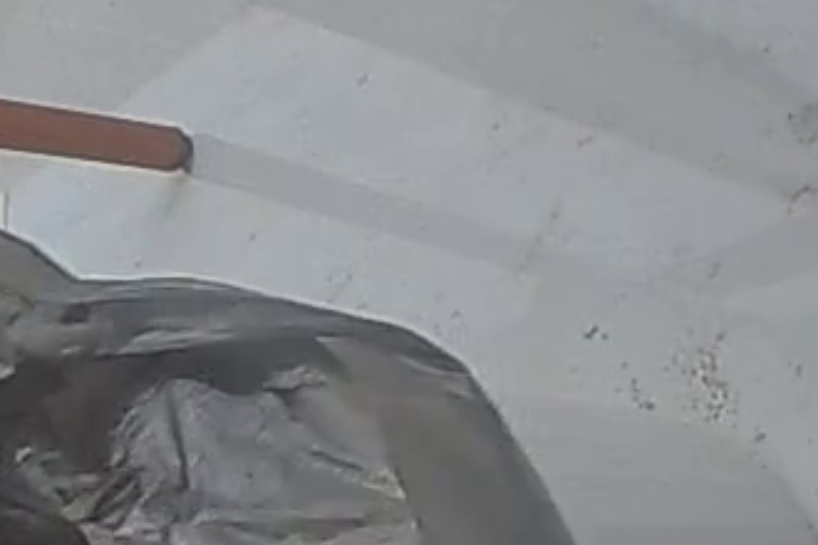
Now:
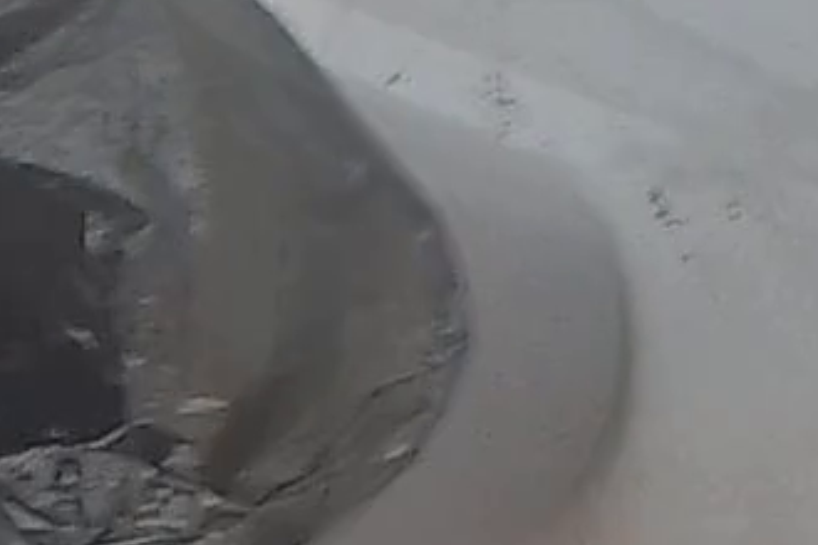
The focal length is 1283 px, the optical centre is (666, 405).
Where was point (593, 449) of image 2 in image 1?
out of view
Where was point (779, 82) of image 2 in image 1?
out of view
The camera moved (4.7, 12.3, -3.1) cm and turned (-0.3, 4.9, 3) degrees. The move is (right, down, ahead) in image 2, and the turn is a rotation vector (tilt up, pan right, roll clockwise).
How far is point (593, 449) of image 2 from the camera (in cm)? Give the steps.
Same point in image 1: out of view, so can't triangulate
Depth ≈ 52.8 cm
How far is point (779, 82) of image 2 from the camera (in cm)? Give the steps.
Same point in image 1: out of view, so can't triangulate
Depth ≈ 49.3 cm
